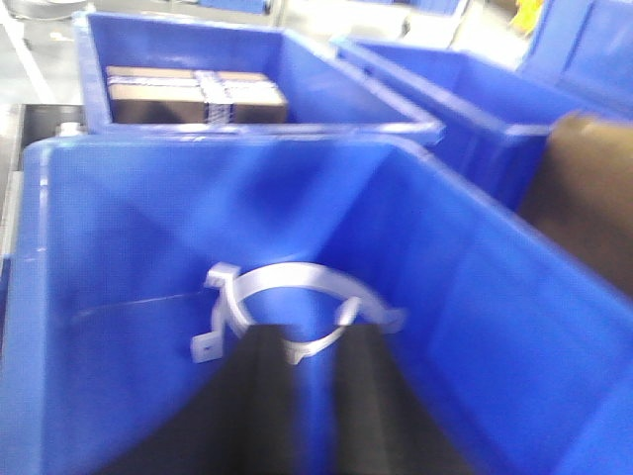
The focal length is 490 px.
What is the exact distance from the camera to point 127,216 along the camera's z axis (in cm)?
39.0

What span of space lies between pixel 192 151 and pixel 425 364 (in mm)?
279

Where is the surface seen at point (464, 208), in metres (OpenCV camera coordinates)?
(0.129, -0.007, 0.395)

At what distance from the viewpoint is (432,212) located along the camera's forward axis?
0.43 metres

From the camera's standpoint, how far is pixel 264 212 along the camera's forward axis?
44.9 centimetres

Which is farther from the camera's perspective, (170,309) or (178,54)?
(178,54)

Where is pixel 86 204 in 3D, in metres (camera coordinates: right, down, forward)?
(-0.164, -0.010, 0.367)

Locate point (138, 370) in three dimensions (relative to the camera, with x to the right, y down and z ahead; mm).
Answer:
(-131, 121, 387)

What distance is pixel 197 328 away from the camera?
0.43 meters

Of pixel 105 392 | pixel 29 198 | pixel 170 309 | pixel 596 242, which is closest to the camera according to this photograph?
pixel 29 198

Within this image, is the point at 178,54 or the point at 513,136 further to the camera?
the point at 178,54

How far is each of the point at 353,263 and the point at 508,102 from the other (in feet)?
1.76

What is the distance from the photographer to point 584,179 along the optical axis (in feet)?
1.80

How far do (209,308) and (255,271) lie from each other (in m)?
0.06

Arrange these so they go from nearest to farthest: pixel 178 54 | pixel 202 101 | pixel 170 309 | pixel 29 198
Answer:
pixel 29 198, pixel 170 309, pixel 202 101, pixel 178 54

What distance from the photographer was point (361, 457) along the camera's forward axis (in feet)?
0.23

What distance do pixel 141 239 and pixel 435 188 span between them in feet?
0.84

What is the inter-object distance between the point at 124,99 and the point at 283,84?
0.28m

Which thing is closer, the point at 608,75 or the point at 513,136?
the point at 513,136

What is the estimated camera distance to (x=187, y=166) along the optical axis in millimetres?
395

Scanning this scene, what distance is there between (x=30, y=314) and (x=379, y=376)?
19.5 cm

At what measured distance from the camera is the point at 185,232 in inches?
16.58

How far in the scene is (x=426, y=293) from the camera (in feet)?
1.44
